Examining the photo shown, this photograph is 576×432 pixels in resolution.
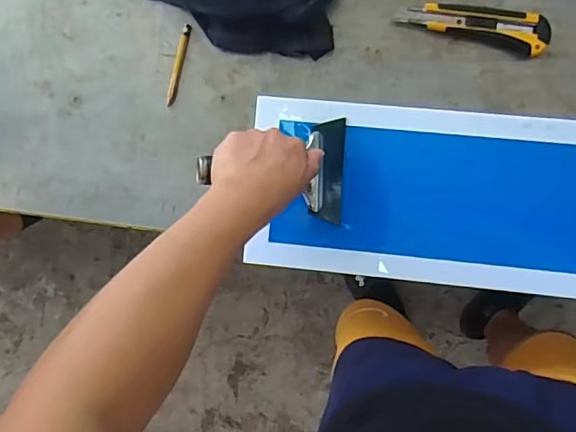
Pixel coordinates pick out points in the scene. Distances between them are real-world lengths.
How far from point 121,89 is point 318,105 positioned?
24.1cm

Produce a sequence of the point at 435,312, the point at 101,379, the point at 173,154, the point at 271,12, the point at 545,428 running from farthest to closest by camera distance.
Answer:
the point at 435,312 > the point at 173,154 > the point at 271,12 > the point at 545,428 > the point at 101,379

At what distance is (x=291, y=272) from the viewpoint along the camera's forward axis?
1.368 meters

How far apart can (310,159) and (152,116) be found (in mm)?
218

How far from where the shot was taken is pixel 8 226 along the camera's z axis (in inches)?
47.67

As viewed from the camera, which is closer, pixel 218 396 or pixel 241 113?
pixel 241 113

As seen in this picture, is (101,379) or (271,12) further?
(271,12)

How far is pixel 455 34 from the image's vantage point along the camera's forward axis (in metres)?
0.598

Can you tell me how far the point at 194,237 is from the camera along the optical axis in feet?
1.324

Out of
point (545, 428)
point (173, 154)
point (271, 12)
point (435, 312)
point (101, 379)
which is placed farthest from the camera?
point (435, 312)

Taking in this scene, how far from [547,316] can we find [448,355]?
0.256m

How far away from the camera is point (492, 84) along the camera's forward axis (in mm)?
600

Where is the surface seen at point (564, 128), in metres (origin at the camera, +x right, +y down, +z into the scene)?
(0.309, -0.098, 0.587)

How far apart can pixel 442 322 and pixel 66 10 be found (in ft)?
3.623

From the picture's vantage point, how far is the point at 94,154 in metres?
0.646

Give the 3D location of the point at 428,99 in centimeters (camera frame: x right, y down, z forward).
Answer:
(16.1, -13.4, 60.3)

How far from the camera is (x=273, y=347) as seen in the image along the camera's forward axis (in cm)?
139.4

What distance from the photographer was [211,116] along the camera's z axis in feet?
2.080

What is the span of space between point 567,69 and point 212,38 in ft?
1.324

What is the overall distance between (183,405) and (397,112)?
111.5 centimetres

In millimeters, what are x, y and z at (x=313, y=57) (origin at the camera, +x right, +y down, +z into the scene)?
(29, -186, 617)

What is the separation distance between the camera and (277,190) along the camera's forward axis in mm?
488

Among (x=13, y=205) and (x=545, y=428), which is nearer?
(x=545, y=428)
